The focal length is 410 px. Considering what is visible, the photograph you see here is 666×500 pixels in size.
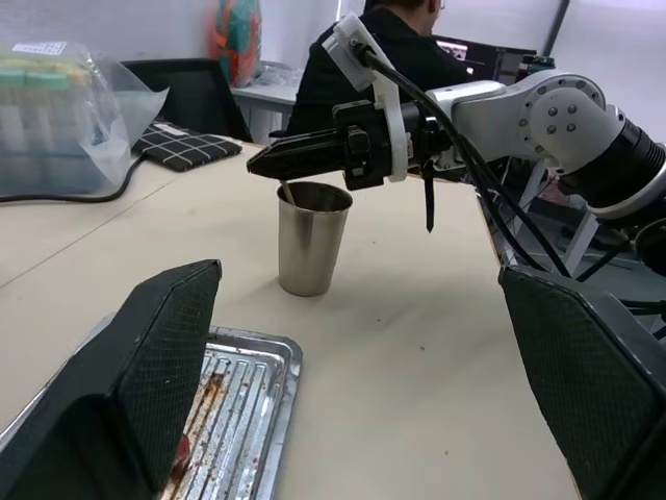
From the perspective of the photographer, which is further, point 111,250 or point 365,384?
point 111,250

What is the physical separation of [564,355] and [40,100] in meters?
0.53

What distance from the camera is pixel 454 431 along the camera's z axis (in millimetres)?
253

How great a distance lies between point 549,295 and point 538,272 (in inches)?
0.50

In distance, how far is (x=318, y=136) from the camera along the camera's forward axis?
0.30 m

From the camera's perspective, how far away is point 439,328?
0.34m

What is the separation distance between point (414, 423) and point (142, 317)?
0.23m

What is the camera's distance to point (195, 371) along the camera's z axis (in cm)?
8.5

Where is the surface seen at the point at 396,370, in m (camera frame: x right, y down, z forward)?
(0.048, 0.084, 0.292)

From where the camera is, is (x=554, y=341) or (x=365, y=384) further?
(x=365, y=384)

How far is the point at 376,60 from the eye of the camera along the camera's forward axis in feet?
0.84

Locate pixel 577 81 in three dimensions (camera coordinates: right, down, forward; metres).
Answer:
(0.163, -0.113, 0.266)

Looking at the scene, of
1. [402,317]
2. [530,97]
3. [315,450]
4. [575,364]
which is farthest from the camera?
[402,317]

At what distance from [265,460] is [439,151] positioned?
0.773 feet

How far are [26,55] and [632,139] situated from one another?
0.56 m

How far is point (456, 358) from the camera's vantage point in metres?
0.31

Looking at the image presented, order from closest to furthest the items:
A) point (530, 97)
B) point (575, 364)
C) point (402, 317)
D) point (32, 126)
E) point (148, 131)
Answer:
point (575, 364)
point (530, 97)
point (402, 317)
point (32, 126)
point (148, 131)

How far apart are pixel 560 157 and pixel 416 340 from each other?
172 mm

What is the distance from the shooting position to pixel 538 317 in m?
0.09

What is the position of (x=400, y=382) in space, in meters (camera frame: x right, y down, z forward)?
(0.048, 0.090, 0.282)

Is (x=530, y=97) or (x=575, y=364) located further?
(x=530, y=97)

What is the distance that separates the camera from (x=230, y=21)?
4.161 feet

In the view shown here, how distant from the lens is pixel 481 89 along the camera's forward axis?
0.963 ft
